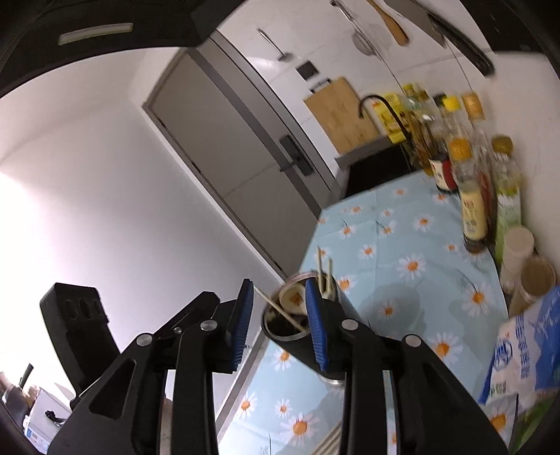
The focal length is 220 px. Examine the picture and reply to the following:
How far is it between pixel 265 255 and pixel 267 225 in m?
0.336

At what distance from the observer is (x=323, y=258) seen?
0.570 metres

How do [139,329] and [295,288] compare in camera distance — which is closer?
[295,288]

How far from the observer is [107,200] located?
1.080 m

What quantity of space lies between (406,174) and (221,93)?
1.161 metres

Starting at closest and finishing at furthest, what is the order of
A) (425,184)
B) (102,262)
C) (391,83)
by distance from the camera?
(425,184)
(391,83)
(102,262)

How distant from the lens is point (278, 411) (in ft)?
0.903

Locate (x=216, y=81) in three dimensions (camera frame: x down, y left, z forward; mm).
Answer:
(-953, 389, 1072)

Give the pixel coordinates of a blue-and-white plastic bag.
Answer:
[524, 354]

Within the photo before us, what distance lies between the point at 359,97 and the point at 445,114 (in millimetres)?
757

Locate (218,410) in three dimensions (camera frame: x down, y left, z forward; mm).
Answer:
(1327, 439, 1150)

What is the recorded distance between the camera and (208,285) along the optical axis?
1.516 meters

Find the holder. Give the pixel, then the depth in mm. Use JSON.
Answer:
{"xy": [297, 347], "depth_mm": 210}

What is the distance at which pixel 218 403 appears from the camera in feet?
3.873

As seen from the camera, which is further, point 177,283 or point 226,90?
point 177,283

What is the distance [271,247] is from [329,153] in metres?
0.978

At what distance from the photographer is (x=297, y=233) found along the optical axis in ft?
5.385

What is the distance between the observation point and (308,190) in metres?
1.369

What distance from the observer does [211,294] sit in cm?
15.2
